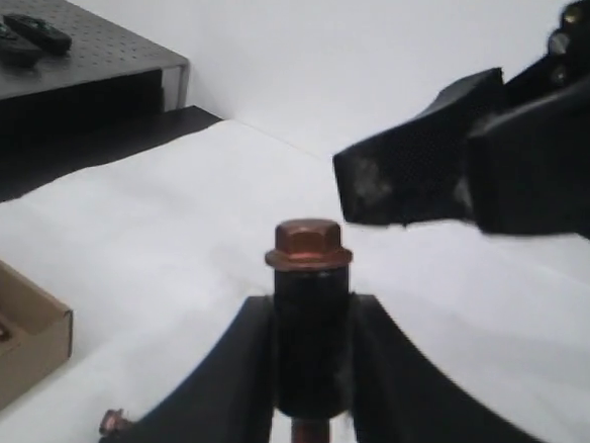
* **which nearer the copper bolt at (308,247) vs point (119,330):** The copper bolt at (308,247).
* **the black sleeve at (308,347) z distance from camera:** 10.9 cm.
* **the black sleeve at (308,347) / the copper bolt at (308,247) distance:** 2.2 cm.
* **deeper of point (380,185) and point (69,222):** Point (69,222).
